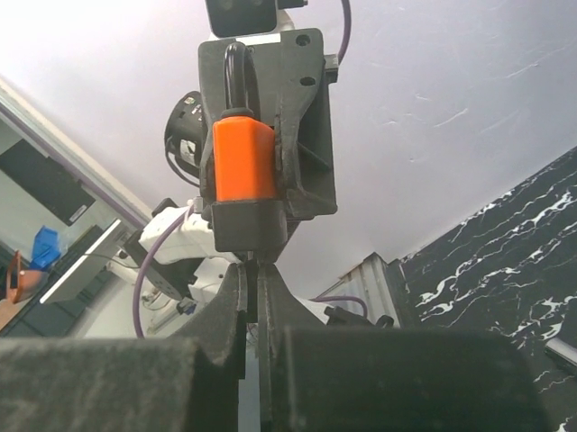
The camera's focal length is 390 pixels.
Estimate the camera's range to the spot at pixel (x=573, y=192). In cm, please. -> 58.1 centimeters
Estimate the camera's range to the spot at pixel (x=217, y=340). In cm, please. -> 7.5 centimeters
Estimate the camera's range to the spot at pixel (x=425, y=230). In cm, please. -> 79.2 centimeters
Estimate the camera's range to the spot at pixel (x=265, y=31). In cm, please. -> 23.8 centimeters
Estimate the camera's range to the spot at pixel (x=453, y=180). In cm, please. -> 74.7 centimeters
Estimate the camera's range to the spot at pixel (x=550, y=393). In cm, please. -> 41.3 centimeters
